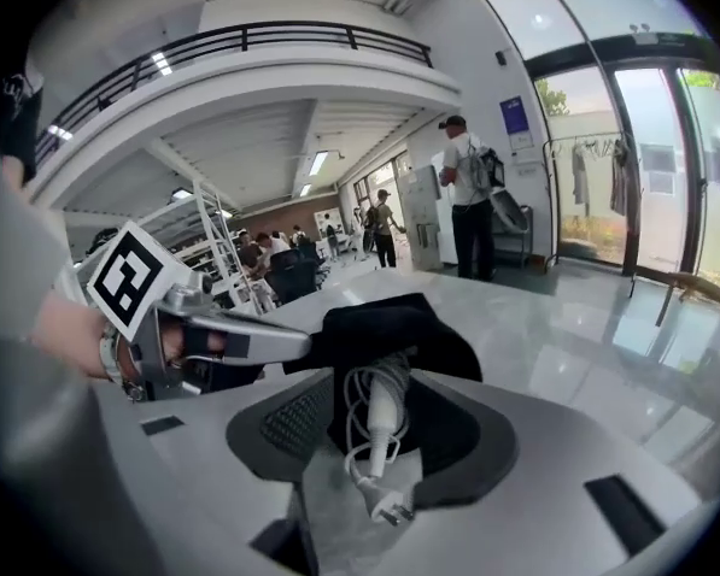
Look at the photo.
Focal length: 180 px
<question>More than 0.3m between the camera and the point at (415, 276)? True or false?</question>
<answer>True.</answer>
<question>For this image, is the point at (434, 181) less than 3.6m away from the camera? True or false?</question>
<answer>True.</answer>
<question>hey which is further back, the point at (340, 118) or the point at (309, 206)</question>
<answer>The point at (309, 206).</answer>
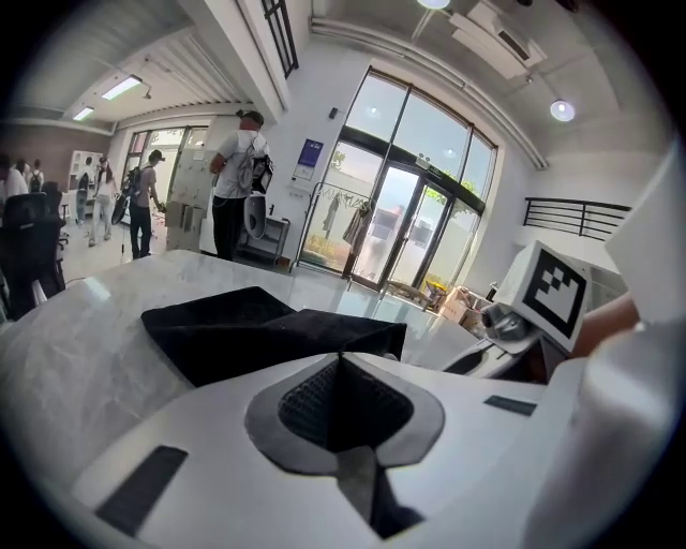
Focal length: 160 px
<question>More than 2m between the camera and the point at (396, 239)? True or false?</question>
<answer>True.</answer>
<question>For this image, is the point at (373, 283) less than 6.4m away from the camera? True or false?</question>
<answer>True.</answer>
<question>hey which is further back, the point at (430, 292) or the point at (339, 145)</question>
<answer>The point at (430, 292).</answer>
